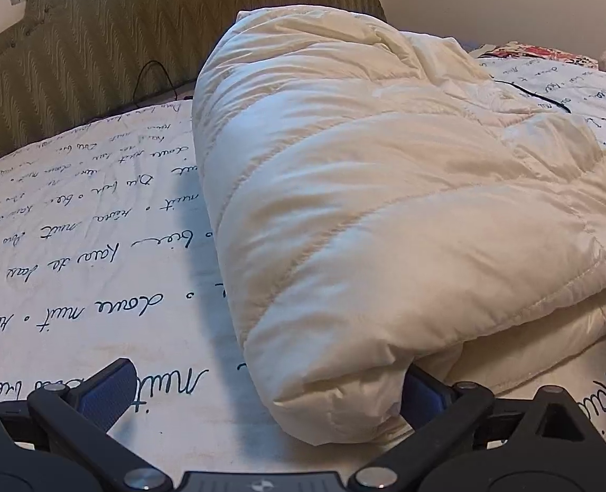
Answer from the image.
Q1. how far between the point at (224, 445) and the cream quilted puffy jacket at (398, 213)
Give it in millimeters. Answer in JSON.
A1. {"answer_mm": 116}

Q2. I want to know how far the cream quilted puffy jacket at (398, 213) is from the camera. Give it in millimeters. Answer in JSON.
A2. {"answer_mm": 131}

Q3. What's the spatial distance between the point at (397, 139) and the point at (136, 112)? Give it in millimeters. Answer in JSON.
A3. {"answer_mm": 554}

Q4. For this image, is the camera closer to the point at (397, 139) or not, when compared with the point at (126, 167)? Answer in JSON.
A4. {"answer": true}

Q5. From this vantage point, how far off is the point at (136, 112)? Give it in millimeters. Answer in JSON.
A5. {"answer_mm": 585}

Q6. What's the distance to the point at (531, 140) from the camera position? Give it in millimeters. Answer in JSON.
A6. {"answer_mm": 188}

